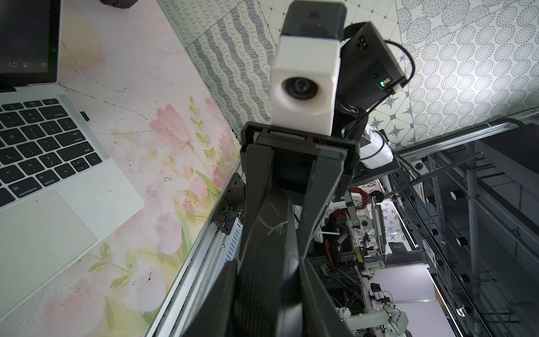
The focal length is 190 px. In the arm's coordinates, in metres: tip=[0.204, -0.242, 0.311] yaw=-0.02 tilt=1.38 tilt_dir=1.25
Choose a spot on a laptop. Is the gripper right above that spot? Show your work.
Laptop: at (70, 197)
Where the gripper would land: (43, 315)
Gap right in the image: about -0.048 m, ignoring height (the point only appears right of the landing spot because of the viewpoint)
Gap up in the image: about 0.116 m
Image right, in the arm's axes = (cos(yaw), sin(yaw)) = (cos(-0.02), sin(-0.02)) = (1.000, -0.020)
Image up, in the arm's axes = (-sin(yaw), cos(yaw)) = (0.020, 1.000)
Move = gap right * image right + gap up * image up = -0.048 * (1.000, -0.020) + 0.116 * (0.020, 1.000) = (-0.046, 0.117) m
New position = tip + move = (0.204, -0.242) + (-0.046, 0.117) = (0.158, -0.125) m
Length of the move = sqrt((-0.046)^2 + 0.117^2) = 0.126 m
Lined up (within 0.02 m)? 0.126 >= 0.02, so no
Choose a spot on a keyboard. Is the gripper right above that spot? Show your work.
Keyboard: at (45, 149)
Where the gripper would land: (43, 315)
Gap right in the image: about -0.100 m
Gap up in the image: about 0.156 m
Image right, in the arm's axes = (cos(yaw), sin(yaw)) = (cos(-0.02), sin(-0.02)) = (1.000, -0.020)
Image up, in the arm's axes = (-sin(yaw), cos(yaw)) = (0.020, 1.000)
Move = gap right * image right + gap up * image up = -0.100 * (1.000, -0.020) + 0.156 * (0.020, 1.000) = (-0.097, 0.158) m
New position = tip + move = (0.204, -0.242) + (-0.097, 0.158) = (0.107, -0.084) m
Length of the move = sqrt((-0.097)^2 + 0.158^2) = 0.185 m
Lined up (within 0.02 m)? 0.185 >= 0.02, so no
